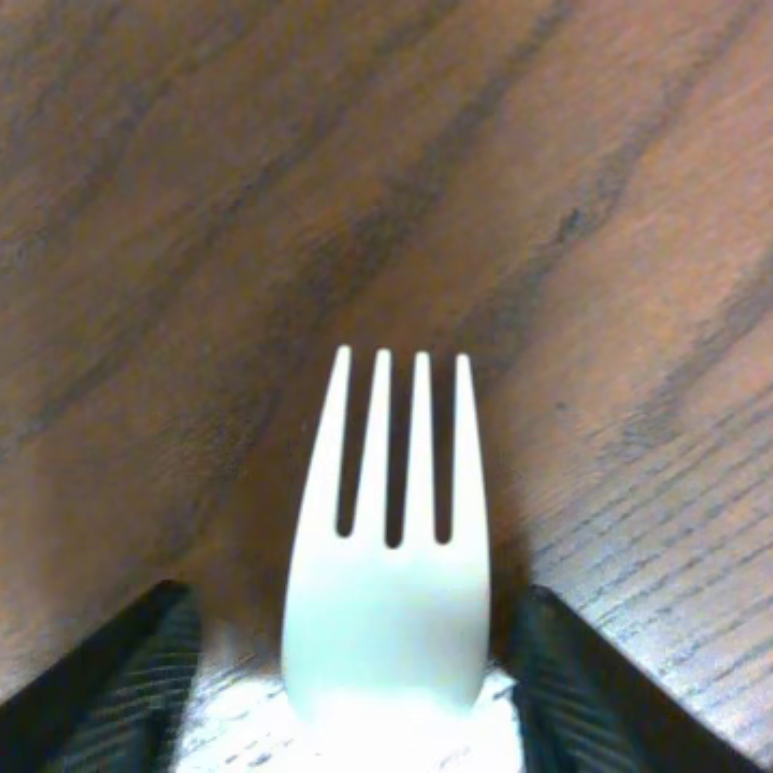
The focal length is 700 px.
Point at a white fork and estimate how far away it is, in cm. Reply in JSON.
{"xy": [387, 604], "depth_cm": 8.7}
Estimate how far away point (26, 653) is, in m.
0.100
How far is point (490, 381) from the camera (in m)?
0.093
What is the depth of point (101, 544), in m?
0.097
